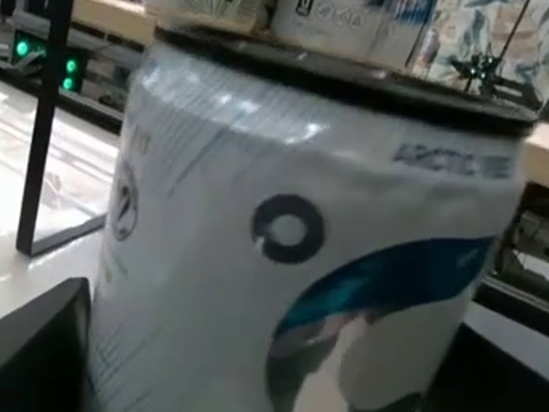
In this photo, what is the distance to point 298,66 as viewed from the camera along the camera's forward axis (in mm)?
62

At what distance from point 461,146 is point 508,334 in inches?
1.25

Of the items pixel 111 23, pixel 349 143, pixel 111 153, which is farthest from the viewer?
pixel 111 153

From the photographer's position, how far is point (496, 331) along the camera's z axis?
8.2 centimetres

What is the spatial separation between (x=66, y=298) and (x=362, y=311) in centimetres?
5.0

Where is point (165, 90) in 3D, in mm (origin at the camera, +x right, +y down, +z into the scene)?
(-14, -15, 66)

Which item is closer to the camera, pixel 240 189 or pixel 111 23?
pixel 240 189

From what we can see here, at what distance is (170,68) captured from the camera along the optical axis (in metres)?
0.067

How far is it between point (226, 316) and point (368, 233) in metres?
0.021

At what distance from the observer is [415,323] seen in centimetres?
7.1

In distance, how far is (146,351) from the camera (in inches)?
2.84

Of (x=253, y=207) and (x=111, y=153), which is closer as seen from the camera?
(x=253, y=207)

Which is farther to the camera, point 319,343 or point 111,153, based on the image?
point 111,153

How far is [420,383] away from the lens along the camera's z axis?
7.9 cm

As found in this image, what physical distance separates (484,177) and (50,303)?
68 mm

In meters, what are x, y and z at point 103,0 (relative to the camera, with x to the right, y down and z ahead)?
(-0.082, -0.099, 0.241)

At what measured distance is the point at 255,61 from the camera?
0.063 meters

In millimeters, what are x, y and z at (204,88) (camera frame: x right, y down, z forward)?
(-9, -15, 65)

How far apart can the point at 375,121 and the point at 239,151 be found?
0.016 m

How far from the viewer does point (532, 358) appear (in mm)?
73

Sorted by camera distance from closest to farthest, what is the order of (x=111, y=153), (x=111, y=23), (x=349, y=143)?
1. (x=349, y=143)
2. (x=111, y=23)
3. (x=111, y=153)

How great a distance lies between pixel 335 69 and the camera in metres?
0.063
